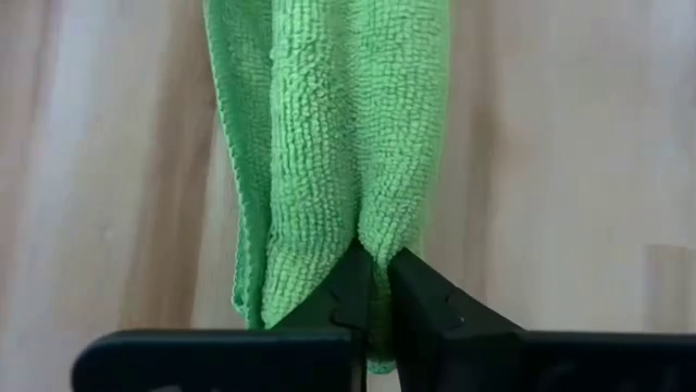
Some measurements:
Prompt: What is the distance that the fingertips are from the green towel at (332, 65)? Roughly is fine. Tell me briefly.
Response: Estimated at 6 cm.

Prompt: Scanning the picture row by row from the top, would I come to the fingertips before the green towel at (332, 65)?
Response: No.

